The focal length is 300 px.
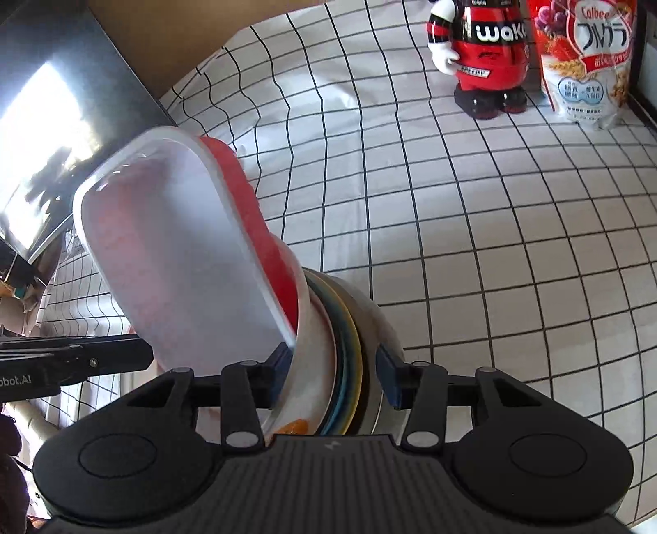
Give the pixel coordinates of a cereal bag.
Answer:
(587, 66)

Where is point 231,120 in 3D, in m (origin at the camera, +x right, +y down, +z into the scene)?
(-0.146, -0.223, 0.385)

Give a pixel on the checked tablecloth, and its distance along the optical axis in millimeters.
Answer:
(492, 247), 244 millimeters

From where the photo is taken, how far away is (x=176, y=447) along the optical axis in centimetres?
4.9

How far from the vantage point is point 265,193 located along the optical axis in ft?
1.22

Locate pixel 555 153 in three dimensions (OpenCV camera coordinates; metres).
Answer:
(0.246, -0.134, 0.252)

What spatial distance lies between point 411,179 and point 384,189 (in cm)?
3.0

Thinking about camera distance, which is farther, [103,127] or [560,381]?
[103,127]

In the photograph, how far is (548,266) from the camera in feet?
0.71

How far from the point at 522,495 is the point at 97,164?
54.9cm

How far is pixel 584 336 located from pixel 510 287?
81 millimetres

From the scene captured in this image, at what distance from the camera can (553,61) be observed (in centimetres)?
19.3

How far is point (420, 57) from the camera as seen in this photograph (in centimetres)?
31.0

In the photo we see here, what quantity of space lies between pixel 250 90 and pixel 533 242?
0.38m

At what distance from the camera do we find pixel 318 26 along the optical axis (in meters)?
0.29

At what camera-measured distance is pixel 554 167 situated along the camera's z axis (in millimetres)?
247

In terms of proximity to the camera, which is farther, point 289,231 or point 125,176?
point 289,231

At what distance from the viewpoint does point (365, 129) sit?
35.8cm
